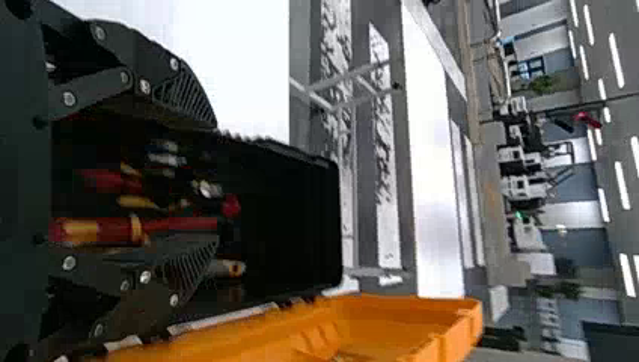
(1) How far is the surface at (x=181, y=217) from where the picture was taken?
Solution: About 0.40 meters.
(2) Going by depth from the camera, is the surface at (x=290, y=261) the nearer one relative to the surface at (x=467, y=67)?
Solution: yes
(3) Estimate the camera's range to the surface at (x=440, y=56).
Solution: 4.87 meters from the camera.
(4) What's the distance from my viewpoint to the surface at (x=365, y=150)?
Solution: I'd estimate 2.49 meters.
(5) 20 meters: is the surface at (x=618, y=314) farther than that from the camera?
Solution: no
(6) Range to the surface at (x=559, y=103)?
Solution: It's 8.79 meters away.
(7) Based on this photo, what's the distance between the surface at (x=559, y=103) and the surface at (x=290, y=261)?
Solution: Around 10.72 meters.
